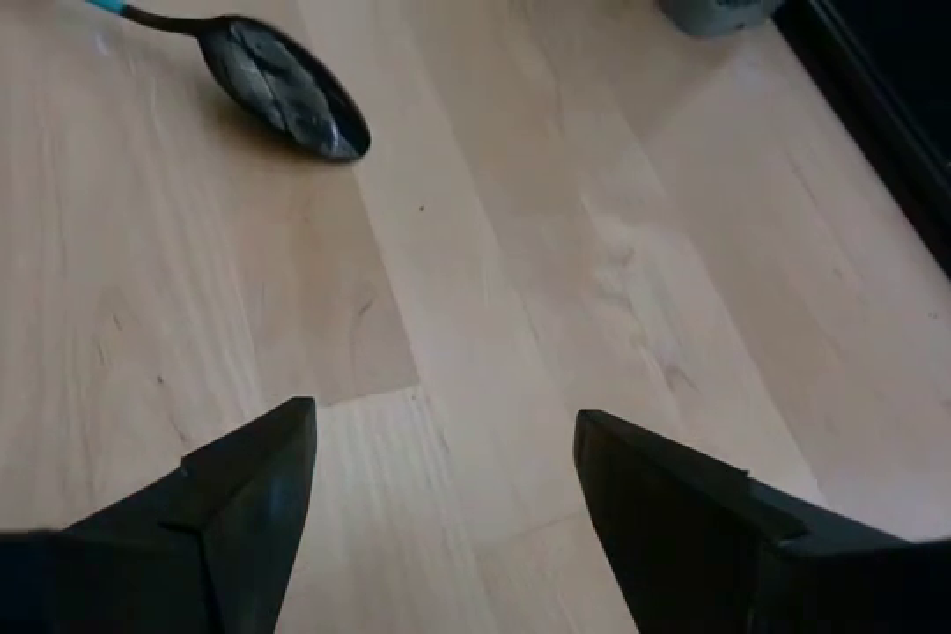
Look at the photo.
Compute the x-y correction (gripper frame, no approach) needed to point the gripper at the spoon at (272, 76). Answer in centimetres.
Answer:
5.3 cm left; 6.5 cm up
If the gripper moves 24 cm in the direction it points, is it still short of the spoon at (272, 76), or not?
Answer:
no
